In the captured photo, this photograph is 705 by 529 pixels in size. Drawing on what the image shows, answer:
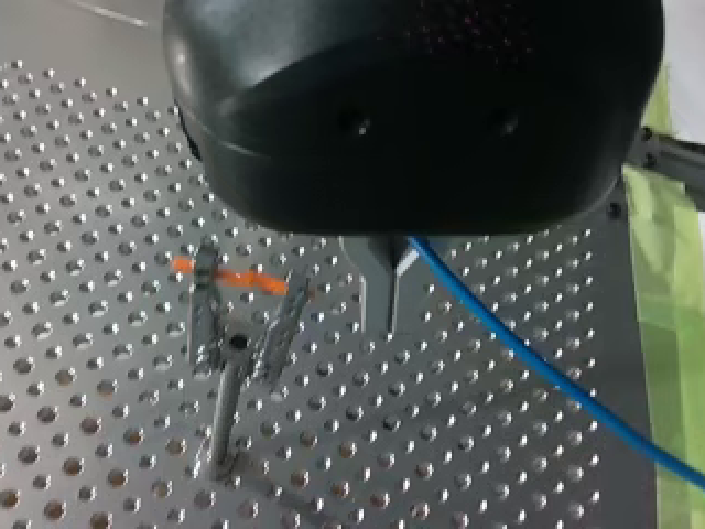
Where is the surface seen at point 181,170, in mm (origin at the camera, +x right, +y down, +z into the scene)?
(-102, -56, 402)

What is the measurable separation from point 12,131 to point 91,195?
0.064 meters

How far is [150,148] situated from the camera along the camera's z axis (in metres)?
0.406

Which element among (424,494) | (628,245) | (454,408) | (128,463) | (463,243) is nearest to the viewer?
(128,463)

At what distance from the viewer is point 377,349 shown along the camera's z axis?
36.4 centimetres

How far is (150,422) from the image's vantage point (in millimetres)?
315

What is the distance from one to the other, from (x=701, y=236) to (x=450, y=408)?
0.770 feet

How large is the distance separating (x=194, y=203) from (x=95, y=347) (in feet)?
0.343

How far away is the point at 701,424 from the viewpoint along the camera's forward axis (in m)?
0.385

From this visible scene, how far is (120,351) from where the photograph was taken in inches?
13.20

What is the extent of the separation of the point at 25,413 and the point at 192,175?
0.544 ft

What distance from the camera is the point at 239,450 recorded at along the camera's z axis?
316 millimetres

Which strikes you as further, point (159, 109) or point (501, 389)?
point (159, 109)

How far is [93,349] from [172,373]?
4.1 cm

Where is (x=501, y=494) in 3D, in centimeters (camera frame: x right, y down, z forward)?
(7.4, 11.5, 33.4)

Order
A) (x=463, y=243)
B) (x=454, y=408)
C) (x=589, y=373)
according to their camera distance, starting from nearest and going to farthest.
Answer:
(x=454, y=408), (x=589, y=373), (x=463, y=243)

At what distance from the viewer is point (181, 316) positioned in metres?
0.348

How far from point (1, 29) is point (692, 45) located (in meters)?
0.557

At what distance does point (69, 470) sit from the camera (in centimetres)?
29.8

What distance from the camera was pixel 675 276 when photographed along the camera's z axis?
44.3 cm

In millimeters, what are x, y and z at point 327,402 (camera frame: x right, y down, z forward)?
(-13, 71, 340)

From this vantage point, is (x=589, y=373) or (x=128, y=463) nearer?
(x=128, y=463)

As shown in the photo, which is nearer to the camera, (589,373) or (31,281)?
(31,281)
